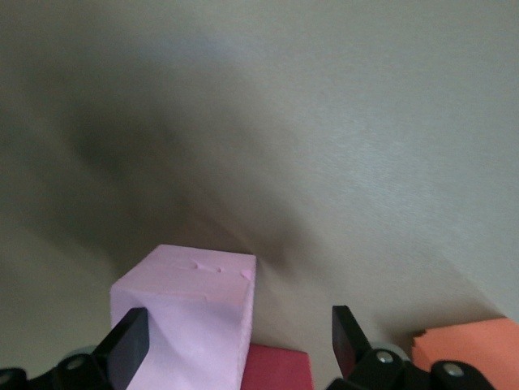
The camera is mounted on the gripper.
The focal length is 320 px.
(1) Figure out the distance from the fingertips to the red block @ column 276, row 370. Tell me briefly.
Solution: That's about 54mm.
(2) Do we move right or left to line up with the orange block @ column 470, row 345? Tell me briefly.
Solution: From what I can see, right.
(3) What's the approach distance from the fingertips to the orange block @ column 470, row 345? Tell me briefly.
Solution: Roughly 11mm.
